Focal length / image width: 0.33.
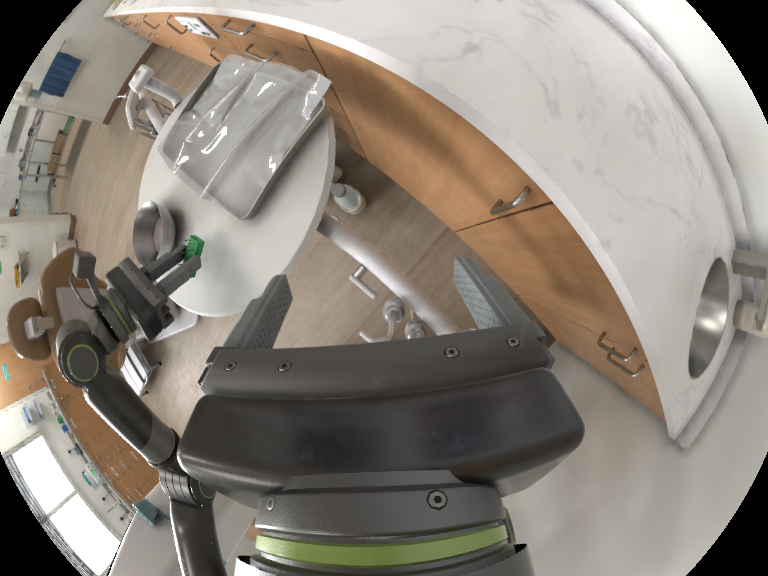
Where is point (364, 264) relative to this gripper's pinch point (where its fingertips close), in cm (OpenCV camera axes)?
(-2.1, -2.9, 21.7)

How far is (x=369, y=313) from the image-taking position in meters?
1.15

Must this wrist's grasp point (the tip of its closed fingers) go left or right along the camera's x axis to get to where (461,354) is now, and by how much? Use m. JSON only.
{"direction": "right", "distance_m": 0.031}

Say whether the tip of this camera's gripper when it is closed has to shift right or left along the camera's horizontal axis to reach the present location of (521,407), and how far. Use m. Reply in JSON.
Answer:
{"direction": "right", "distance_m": 0.042}

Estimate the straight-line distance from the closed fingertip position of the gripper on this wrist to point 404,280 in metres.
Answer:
0.22

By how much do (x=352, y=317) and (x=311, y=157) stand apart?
0.92 m

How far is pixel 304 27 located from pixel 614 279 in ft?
1.68

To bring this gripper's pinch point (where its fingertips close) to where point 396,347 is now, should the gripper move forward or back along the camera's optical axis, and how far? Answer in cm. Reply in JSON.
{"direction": "back", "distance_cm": 8.9}

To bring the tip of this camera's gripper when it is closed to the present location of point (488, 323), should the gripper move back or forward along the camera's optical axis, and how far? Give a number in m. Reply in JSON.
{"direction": "back", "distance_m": 0.051}

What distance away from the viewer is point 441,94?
20.4 centimetres

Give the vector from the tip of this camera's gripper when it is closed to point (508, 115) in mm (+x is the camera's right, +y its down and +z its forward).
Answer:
(132, -165, 24)

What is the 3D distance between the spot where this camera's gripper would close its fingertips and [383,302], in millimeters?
976

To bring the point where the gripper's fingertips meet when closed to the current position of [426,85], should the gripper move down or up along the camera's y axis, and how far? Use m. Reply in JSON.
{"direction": "up", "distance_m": 0.209}

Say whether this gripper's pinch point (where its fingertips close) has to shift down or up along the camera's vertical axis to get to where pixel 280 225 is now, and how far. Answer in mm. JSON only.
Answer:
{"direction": "up", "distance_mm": 80}

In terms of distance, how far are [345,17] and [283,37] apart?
210 mm

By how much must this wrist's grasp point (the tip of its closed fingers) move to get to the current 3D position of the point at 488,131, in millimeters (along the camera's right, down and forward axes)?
(116, -155, 46)

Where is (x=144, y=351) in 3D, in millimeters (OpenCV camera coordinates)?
(-2030, 538, 1394)

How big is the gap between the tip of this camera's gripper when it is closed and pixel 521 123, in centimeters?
21.6

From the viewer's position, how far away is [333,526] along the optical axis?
2.7 cm

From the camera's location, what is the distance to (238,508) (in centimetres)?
58.0
